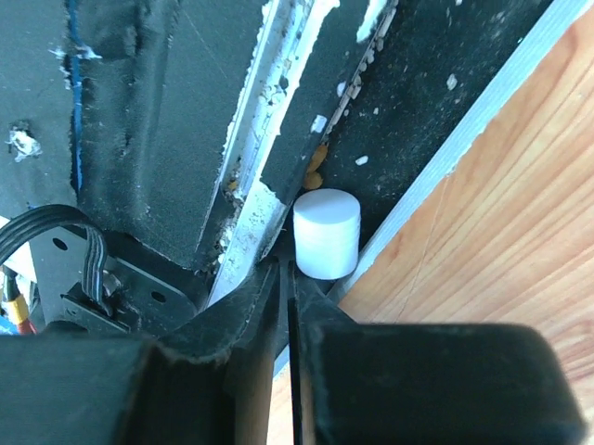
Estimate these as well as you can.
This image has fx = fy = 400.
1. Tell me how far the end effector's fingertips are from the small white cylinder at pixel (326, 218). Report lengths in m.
0.047 m.
